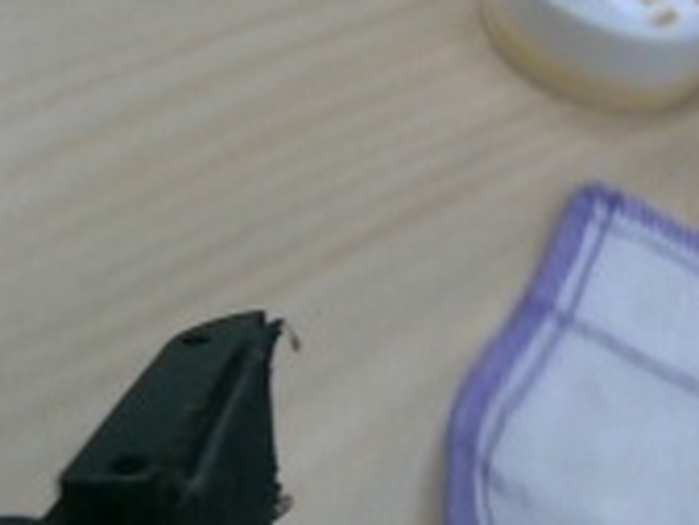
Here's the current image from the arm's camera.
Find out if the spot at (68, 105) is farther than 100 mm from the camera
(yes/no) yes
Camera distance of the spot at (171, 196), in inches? 8.0
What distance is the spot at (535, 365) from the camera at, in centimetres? 18.4
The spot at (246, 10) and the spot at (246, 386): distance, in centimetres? 17.6
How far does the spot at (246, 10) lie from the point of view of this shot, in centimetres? 24.8
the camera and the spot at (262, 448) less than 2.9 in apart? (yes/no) no
